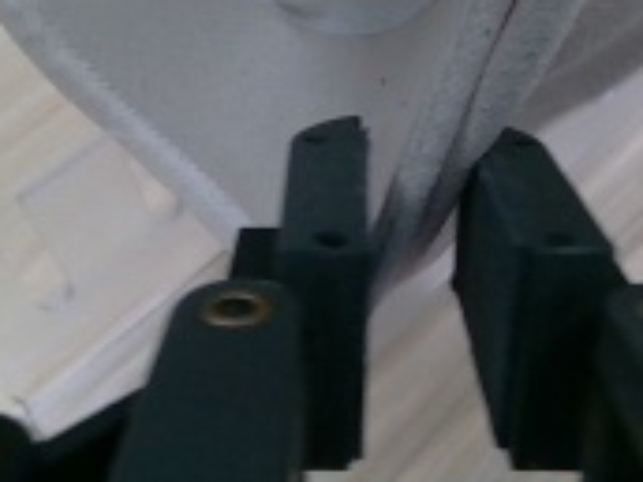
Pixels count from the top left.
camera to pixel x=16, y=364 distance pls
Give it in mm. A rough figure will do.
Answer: 234 mm
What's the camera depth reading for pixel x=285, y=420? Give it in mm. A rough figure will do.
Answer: 63 mm
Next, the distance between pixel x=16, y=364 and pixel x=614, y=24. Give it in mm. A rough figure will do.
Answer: 191 mm
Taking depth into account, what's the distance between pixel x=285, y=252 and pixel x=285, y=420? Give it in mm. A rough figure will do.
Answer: 24 mm
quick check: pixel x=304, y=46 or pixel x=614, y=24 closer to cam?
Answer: Pixel x=614, y=24
